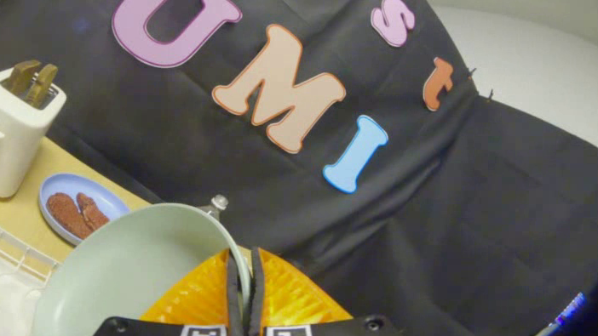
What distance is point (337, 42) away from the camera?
0.856 meters

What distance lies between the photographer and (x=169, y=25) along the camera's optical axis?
59.5cm

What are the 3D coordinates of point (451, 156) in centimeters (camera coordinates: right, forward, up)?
(78.9, 128.7, 4.2)

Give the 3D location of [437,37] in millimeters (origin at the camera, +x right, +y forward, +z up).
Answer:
(728, 1121, 703)

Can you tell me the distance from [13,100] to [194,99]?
20.16 inches

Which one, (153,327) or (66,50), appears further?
(66,50)

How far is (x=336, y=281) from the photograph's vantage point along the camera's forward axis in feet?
3.824

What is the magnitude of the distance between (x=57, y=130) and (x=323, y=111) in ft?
2.707

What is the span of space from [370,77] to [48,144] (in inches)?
41.35

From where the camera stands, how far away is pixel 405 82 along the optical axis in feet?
3.519

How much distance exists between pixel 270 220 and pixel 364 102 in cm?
58.9

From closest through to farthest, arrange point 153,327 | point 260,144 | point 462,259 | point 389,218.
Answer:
1. point 153,327
2. point 260,144
3. point 462,259
4. point 389,218

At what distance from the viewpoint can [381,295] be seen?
1.040 m

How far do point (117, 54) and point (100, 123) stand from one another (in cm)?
22.5

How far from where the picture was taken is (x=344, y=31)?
860 mm

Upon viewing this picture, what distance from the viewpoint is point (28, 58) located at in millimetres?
423

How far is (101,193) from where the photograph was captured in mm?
475

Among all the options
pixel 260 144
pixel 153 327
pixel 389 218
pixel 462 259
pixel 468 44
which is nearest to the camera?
pixel 153 327

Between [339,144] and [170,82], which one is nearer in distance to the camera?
[170,82]

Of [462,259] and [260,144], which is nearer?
[260,144]

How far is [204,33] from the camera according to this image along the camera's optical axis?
0.647 m

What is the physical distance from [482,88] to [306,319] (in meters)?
2.028

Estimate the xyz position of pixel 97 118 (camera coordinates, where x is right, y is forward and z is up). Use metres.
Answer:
(-0.532, 0.592, 0.142)
